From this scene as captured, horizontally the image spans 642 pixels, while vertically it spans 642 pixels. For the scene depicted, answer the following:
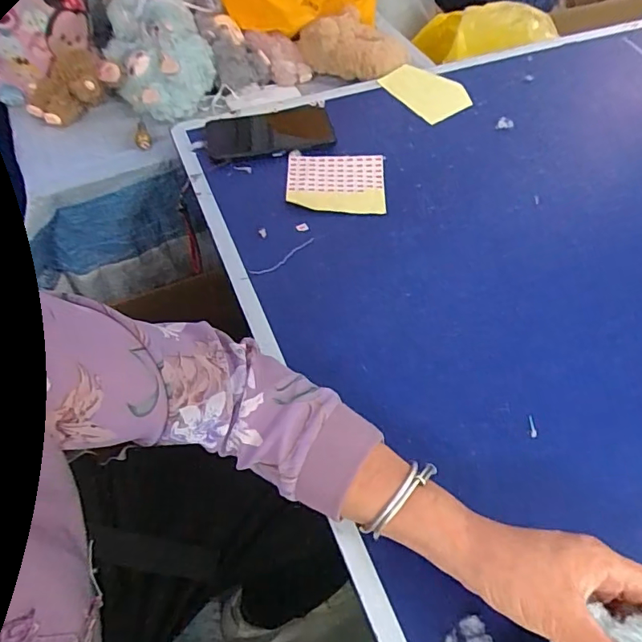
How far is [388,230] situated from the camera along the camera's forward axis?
22.34 inches

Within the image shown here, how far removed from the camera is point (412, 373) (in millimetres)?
480

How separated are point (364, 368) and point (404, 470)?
0.433 feet

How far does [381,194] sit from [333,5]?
0.354 meters

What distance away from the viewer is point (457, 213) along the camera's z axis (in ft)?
1.917

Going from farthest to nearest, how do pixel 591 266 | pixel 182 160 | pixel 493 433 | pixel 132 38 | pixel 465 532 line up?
pixel 132 38 > pixel 182 160 > pixel 591 266 > pixel 493 433 > pixel 465 532

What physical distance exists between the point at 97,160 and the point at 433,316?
1.548ft

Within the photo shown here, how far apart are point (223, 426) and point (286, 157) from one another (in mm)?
376

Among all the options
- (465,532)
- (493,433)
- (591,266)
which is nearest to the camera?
(465,532)

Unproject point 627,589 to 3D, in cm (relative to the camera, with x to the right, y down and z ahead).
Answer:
(18.9, 16.6, 30.8)

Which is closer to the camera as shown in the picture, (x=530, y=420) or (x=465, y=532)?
(x=465, y=532)

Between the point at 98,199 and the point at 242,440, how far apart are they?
42.9 cm

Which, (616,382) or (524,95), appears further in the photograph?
(524,95)

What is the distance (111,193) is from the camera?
0.648 metres

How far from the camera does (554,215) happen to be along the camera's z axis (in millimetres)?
598

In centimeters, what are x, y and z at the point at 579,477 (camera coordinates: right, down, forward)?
(22.0, 13.3, 42.4)

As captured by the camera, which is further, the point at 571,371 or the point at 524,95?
the point at 524,95

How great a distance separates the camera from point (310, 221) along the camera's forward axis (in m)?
0.576

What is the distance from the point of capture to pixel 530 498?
1.364 feet

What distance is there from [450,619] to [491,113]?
61.8 centimetres

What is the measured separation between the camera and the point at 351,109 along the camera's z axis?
2.220ft

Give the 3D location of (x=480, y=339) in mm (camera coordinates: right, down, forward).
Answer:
(160, 18, 501)

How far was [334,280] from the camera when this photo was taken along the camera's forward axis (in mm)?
536
